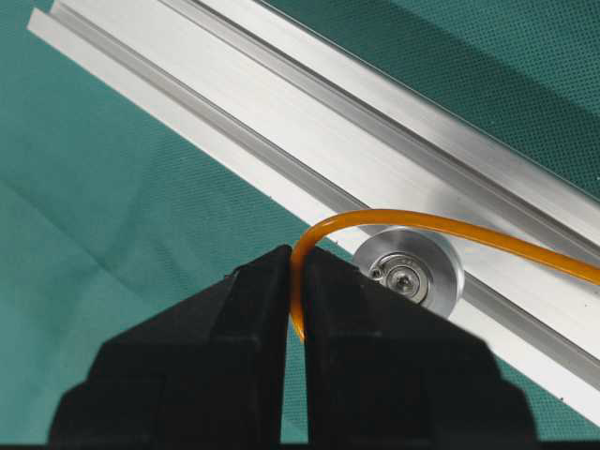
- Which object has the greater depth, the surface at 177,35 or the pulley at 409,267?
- The surface at 177,35
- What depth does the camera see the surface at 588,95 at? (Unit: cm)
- 20.6 centimetres
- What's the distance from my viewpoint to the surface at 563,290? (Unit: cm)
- 20.0 centimetres
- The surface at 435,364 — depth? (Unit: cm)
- 7.8 centimetres
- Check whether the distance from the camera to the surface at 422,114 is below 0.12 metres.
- Nope
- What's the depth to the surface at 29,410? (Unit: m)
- 0.359 metres
